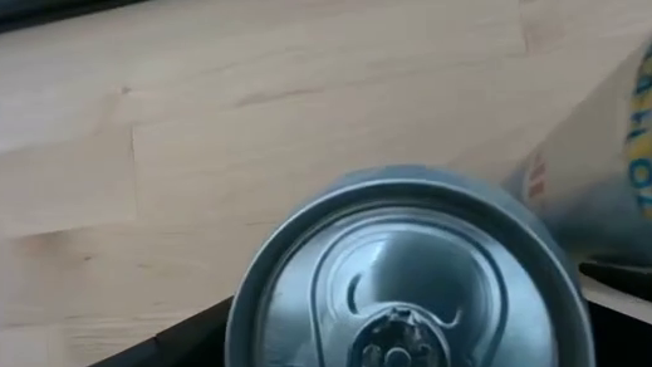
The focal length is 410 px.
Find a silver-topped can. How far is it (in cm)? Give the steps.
Position in the image: (408, 334)
Edges: (233, 309), (584, 309)
Size in pixels = 584 - 233 = 351 px
Real size ≈ 6.4 cm
Distance = focal length × real size / size in pixels = 410 × 6.4 / 351 = 7.5 cm
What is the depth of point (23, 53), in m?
0.221
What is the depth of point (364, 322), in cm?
7.6
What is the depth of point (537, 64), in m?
0.178
